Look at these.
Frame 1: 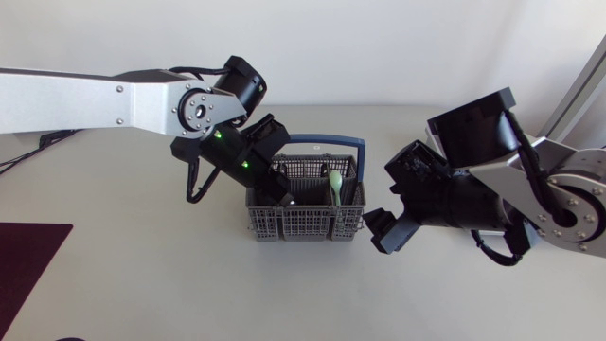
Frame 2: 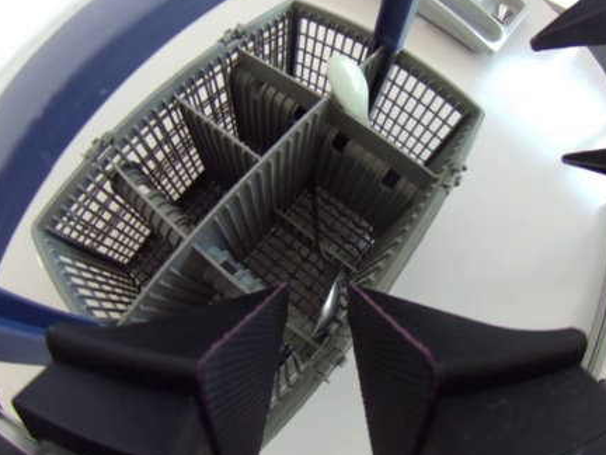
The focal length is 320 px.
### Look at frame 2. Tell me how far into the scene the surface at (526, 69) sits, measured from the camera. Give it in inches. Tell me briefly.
I'd estimate 13.7 inches.

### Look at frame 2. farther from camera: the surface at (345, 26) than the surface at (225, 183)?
no

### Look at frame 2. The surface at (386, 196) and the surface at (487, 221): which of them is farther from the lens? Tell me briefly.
The surface at (487, 221) is the more distant one.

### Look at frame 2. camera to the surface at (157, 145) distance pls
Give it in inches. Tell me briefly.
Around 7.0 inches.

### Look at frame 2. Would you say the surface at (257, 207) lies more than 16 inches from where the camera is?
no

